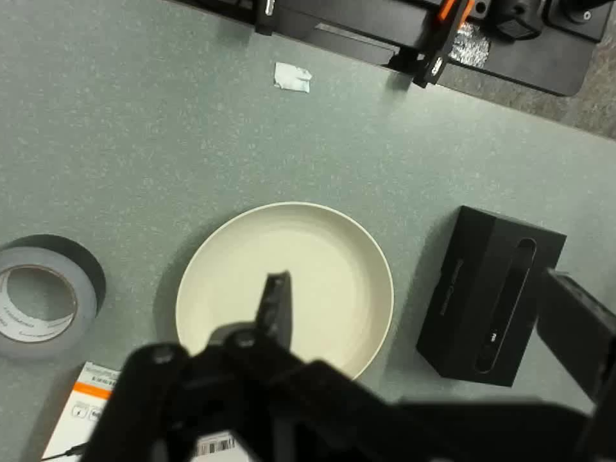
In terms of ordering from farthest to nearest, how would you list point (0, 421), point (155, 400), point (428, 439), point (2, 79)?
point (0, 421)
point (2, 79)
point (155, 400)
point (428, 439)

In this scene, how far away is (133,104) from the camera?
48.9 centimetres

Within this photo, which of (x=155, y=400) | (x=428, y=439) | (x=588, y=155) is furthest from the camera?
(x=588, y=155)

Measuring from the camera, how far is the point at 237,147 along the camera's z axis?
1.705 feet

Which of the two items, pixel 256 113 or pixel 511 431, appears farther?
pixel 256 113

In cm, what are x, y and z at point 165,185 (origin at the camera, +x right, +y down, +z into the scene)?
(-15.4, -5.0, 51.4)

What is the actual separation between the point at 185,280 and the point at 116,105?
19.3 centimetres

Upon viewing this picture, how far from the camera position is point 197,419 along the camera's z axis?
0.368ft

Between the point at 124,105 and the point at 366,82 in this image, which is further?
the point at 366,82

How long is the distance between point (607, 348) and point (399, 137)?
1.491 feet

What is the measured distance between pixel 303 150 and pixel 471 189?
220 millimetres

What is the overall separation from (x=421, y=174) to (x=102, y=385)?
0.431 m

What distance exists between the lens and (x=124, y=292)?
1.747 feet

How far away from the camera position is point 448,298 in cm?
56.7

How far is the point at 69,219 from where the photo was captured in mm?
504

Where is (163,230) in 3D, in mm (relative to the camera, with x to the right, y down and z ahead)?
(-159, 0, 525)

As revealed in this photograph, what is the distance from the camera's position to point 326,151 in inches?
21.23

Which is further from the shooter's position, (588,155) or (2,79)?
(588,155)

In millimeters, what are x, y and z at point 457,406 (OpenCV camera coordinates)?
(30, 35, 94)

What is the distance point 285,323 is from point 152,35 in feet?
1.426

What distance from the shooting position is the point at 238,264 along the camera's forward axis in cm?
54.3

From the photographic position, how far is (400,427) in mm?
78

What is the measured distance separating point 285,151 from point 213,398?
43.7cm
